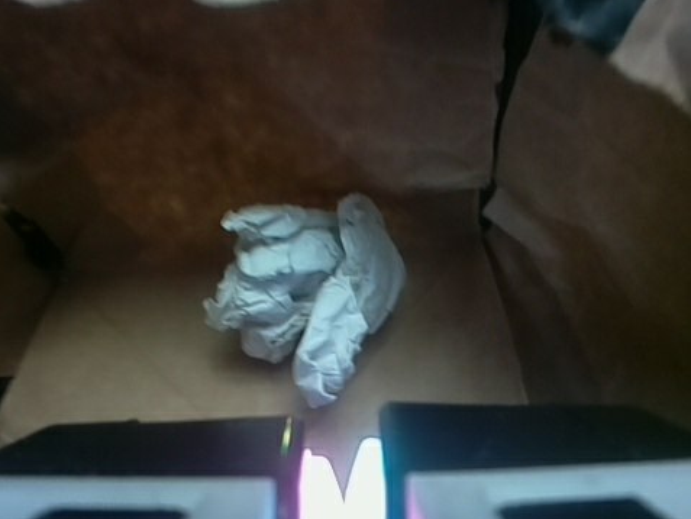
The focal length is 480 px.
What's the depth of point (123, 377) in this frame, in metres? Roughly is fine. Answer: Approx. 0.14 metres
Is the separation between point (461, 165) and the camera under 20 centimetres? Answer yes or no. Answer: Yes
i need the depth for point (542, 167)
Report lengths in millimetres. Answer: Approx. 120 millimetres
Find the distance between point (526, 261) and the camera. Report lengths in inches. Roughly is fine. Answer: Approx. 6 inches
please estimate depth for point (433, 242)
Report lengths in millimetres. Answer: Approx. 169 millimetres
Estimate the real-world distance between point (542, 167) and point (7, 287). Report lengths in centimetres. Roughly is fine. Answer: Approx. 16 centimetres
